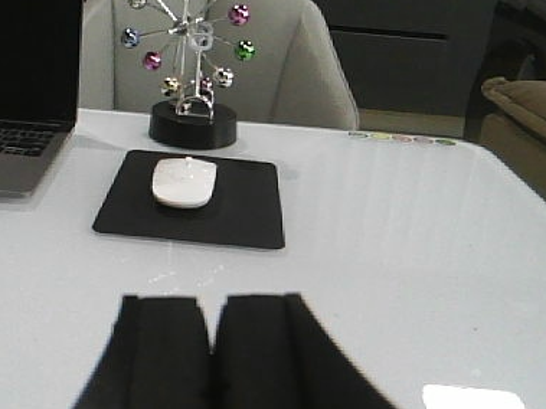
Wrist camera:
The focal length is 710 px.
[request] Compute the depth of the spot at pixel (51, 210) in camera coordinates. In millimeters, please. No need to be exact. Tell me briefly.
[reply] It's roughly 599 millimeters from the lens.
[request] Compute the depth of the spot at pixel (42, 369) in camera coordinates. In millimeters, please. No need to be exact. Tell me briefly.
[reply] It's roughly 412 millimeters from the lens.
[request] Compute the depth of the spot at pixel (72, 33) in camera coordinates. In millimeters, please. No need to be exact. Tell me briefly.
[reply] It's roughly 759 millimeters from the lens.
[request] Compute the depth of the spot at pixel (353, 169) in camera coordinates. In millimeters, please. No need to be exact. Tell me briefly.
[reply] It's roughly 782 millimeters from the lens.
